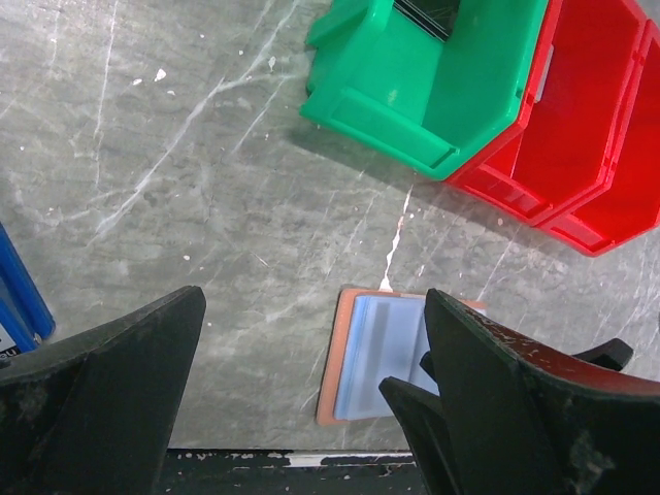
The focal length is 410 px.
(1) nearer the camera? point column 484, row 327 or point column 495, row 87
Solution: point column 484, row 327
(2) Along the optical axis, what's the offset from point column 230, row 366 to point column 635, row 222?
Solution: 12.9 cm
(3) Not the pixel distance, the real one: how far is point column 484, row 327 from point column 230, row 366?
Solution: 19.3 cm
(4) Along the viewing direction, how far away is point column 564, row 99?
Solution: 35.2 cm
(5) How much is the distance from point column 564, row 99 to point column 442, row 112?
Solution: 14.0 cm
(6) How far is point column 442, row 112 from where the picture was taken?
Solution: 29.5 cm
(7) Tell me how far it is between point column 635, row 222 and point column 495, row 87.
Solution: 24.5 cm
(8) quick q: point column 290, row 320 under 40 cm from the cam? Yes or no?
Solution: yes
